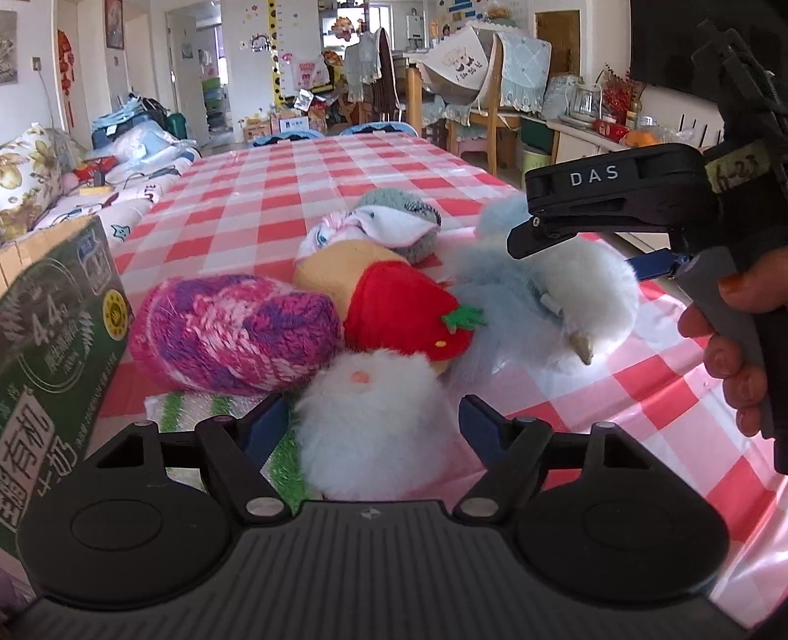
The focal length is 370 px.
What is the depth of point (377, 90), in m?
1.95
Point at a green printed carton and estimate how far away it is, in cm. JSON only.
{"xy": [64, 305], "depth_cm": 15.8}
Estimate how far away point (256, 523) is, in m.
0.06
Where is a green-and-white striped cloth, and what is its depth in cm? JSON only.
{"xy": [179, 409], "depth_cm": 17.5}
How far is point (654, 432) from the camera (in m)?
0.16
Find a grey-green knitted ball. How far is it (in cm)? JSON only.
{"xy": [395, 198], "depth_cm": 30.9}
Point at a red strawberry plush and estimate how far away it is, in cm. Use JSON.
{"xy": [398, 309], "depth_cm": 16.9}
